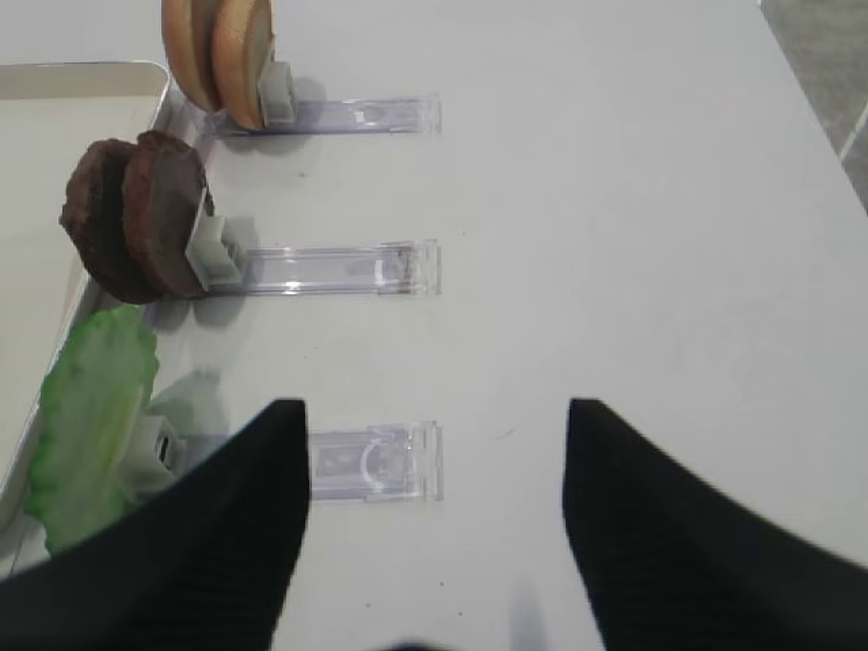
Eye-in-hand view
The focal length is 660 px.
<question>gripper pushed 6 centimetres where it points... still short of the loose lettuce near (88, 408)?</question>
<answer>Yes.</answer>
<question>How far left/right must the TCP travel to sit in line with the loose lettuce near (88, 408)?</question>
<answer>0.126 metres left.</answer>
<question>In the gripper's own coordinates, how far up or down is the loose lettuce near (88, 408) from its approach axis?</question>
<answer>0.056 metres down.</answer>
